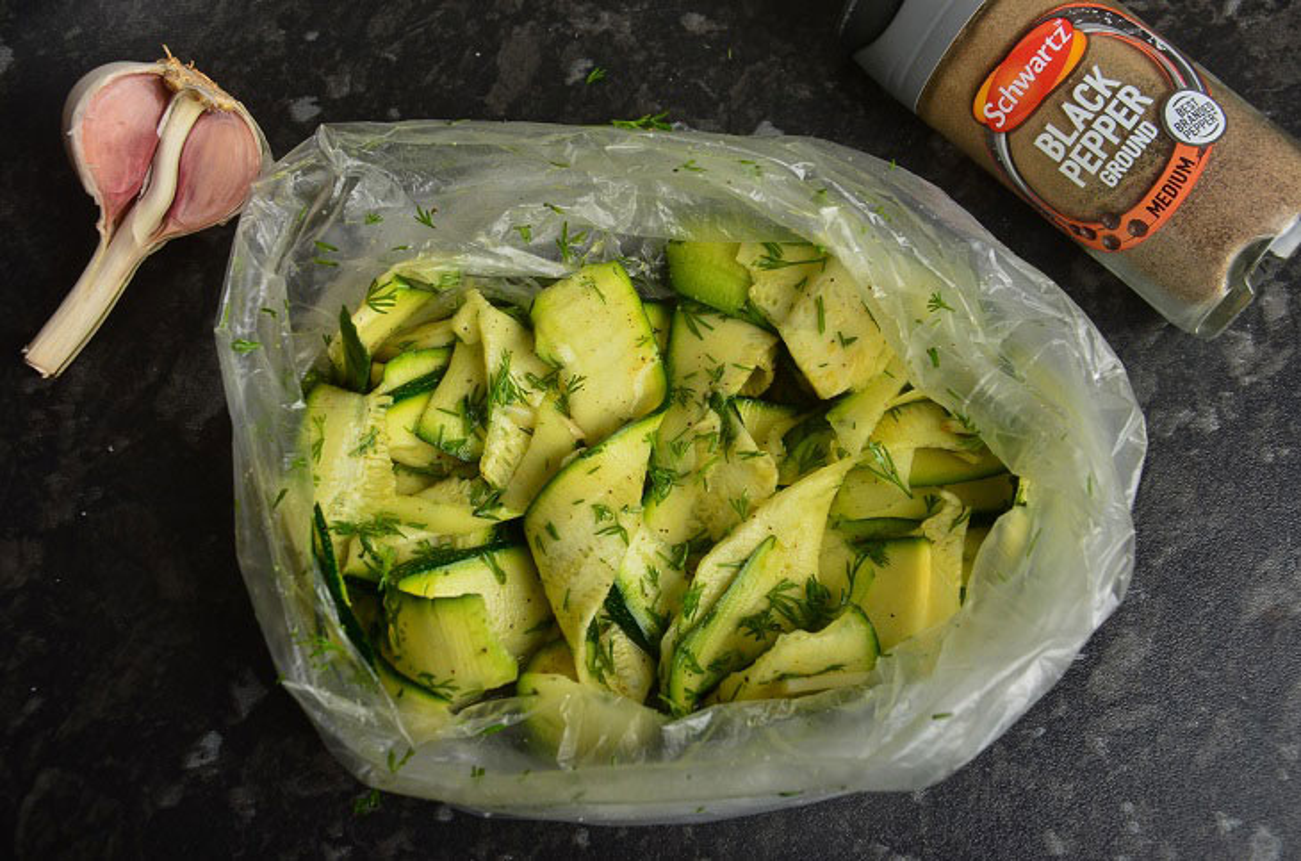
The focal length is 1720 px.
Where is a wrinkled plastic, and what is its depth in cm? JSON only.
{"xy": [630, 214], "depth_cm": 39.8}
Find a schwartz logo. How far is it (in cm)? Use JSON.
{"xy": [1029, 75], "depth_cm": 39.9}
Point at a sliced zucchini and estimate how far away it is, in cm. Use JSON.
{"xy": [589, 528], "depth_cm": 37.3}
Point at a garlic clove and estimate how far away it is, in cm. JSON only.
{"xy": [145, 179], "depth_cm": 40.8}
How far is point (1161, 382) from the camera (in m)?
0.429
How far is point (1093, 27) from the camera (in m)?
0.399
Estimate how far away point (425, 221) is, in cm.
38.9
